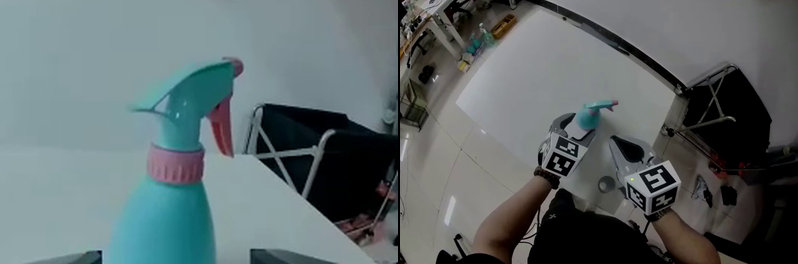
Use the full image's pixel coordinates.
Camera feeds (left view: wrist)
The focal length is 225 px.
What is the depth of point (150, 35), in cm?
101.5
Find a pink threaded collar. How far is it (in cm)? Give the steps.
Position in the image: (177, 165)
Endpoints: (148, 163), (203, 168)
Apparent span = sqrt((203 - 148)^2 + (168 - 163)^2) = 55 px
Actual span: about 2.8 cm
Distance from the camera = focal length * actual span / apparent span = 225 * 2.8 / 55 = 11.5 cm
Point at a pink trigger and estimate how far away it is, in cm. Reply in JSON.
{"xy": [222, 128], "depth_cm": 14.6}
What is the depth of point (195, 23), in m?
1.038
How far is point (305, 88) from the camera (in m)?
1.301
